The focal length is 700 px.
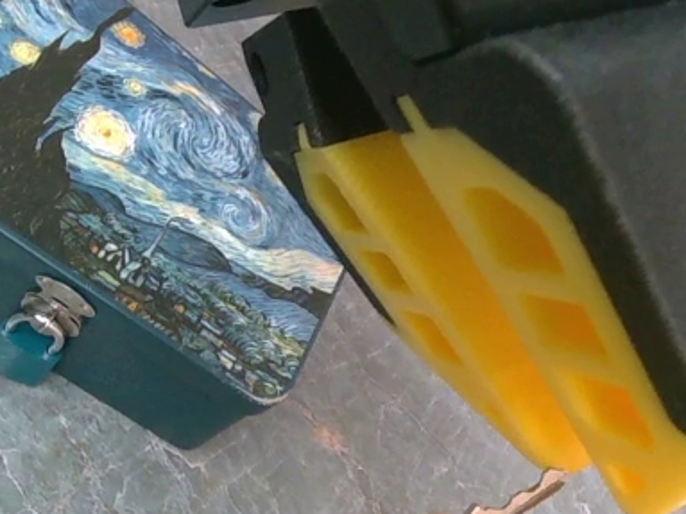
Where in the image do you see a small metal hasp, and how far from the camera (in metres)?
(51,307), 0.262 metres

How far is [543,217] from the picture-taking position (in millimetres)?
55

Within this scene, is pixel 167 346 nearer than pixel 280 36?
No

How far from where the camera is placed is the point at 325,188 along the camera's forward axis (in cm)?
10.2

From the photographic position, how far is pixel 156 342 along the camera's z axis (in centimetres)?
25.6

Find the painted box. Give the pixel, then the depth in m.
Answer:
(97,160), 0.273 m

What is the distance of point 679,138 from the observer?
1.95 inches

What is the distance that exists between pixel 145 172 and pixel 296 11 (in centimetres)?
20.4

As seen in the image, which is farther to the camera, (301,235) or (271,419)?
(271,419)

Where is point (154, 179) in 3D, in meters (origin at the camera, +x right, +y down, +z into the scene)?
(-0.073, -0.030, 0.284)

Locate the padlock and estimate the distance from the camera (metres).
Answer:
(20, 348), 0.274 metres

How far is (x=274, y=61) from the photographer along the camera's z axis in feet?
0.314

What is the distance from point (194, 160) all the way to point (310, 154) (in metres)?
0.213

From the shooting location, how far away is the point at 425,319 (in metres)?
0.102

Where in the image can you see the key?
[498, 505]

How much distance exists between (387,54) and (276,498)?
303mm

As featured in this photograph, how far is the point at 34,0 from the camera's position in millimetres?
290

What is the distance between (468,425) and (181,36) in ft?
0.966

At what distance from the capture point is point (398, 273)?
103 mm

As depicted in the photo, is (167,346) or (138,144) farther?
(138,144)

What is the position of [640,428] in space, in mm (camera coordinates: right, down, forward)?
(30, 18, 68)
